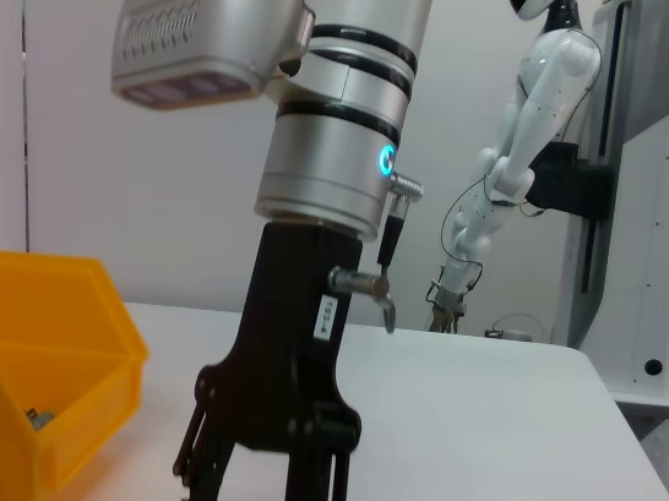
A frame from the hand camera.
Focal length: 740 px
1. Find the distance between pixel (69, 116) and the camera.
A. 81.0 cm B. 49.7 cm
A
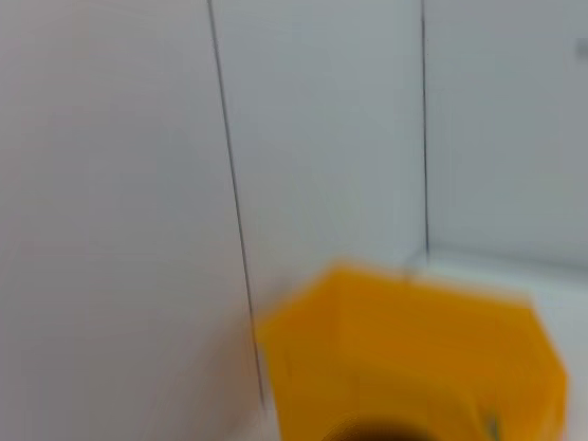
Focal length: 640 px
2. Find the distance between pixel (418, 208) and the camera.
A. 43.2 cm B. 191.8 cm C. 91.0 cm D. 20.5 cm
C
